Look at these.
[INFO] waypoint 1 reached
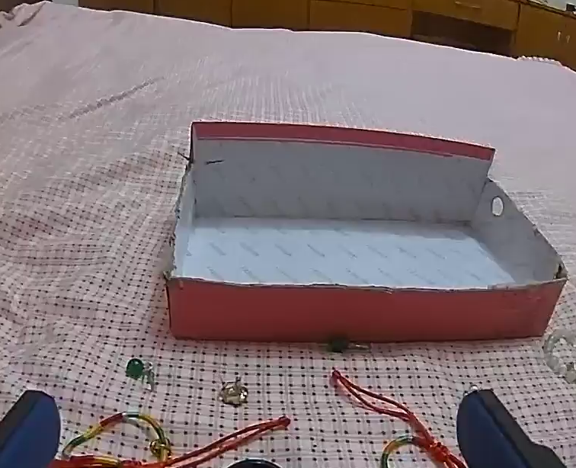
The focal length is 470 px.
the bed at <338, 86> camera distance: 0.778 meters.
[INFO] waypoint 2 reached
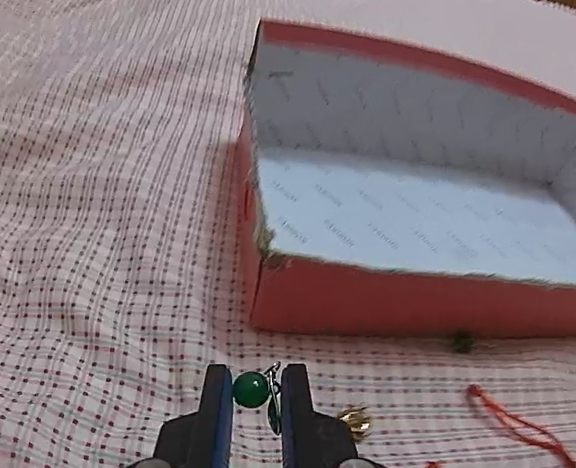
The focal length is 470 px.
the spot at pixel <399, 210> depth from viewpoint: 0.267 meters.
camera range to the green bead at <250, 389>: 0.113 meters.
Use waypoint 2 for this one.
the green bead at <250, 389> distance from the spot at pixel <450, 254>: 0.169 meters.
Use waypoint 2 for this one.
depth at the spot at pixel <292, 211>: 0.247 meters.
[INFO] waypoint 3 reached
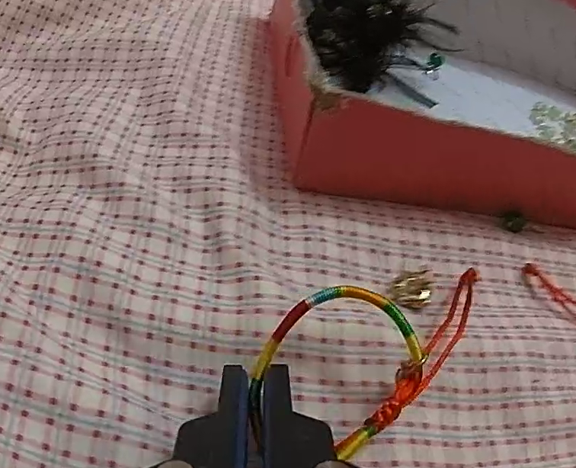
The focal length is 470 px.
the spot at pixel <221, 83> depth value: 0.200 meters.
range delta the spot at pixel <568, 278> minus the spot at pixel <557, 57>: -0.115 meters.
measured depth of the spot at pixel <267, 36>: 0.238 meters.
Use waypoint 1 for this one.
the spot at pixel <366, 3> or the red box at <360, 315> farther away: The spot at pixel <366, 3>.
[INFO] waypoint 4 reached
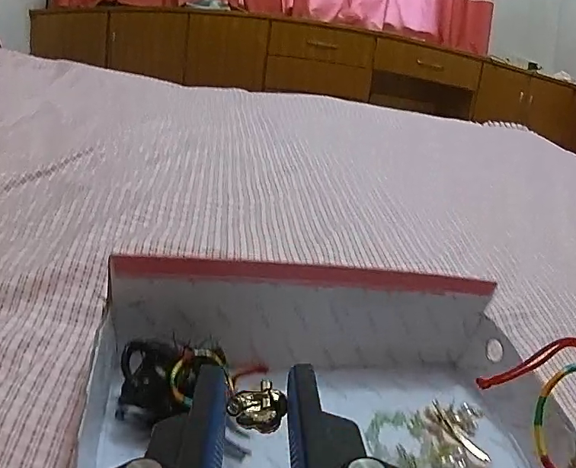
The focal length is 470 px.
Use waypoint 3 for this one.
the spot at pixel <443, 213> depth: 0.176 meters.
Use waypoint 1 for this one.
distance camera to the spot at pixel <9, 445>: 0.071 meters.
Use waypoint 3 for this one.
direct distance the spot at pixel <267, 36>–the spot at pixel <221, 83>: 0.058 meters.
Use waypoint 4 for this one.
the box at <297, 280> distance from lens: 0.278 meters.
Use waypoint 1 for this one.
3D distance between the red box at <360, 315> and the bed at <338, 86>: 0.604 meters.
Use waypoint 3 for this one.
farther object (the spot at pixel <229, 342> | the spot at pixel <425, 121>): The spot at pixel <425, 121>.
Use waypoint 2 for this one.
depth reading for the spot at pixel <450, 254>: 0.247 meters.
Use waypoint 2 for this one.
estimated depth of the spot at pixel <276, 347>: 0.180 meters.
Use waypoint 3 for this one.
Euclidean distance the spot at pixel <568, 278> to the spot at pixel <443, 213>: 0.062 meters.
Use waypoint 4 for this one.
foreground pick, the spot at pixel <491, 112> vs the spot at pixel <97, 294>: The spot at pixel <97, 294>.
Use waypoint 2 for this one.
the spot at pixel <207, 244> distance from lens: 0.217 meters.
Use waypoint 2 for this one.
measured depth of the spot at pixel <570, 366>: 0.199 meters.
